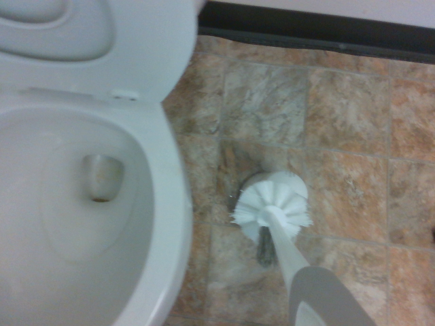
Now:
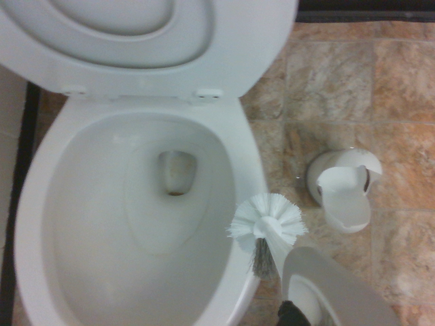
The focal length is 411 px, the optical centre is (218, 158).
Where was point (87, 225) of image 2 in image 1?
out of view
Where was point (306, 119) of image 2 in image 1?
[241, 139]
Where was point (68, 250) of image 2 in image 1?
out of view
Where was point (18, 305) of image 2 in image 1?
out of view
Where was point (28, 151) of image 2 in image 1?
out of view
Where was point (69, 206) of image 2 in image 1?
out of view
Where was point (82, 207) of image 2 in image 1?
out of view
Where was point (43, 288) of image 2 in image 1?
out of view
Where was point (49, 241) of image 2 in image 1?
out of view
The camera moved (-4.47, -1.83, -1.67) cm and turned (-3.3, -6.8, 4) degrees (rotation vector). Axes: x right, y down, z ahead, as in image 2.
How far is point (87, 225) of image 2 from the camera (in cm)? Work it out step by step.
In image 1: out of view, so can't triangulate
Estimated depth ≈ 66.5 cm
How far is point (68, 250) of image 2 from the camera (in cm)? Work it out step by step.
In image 1: out of view, so can't triangulate
Estimated depth ≈ 61.7 cm
